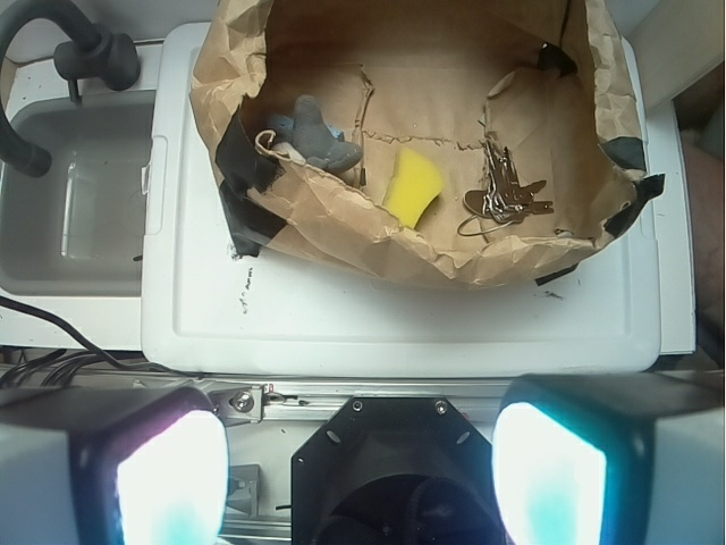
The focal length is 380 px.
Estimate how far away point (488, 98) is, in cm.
29.8
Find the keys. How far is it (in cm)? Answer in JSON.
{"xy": [505, 193], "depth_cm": 29.1}
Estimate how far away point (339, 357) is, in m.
0.290
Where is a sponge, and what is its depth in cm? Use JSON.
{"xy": [412, 187], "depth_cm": 27.6}
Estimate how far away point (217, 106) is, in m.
0.187
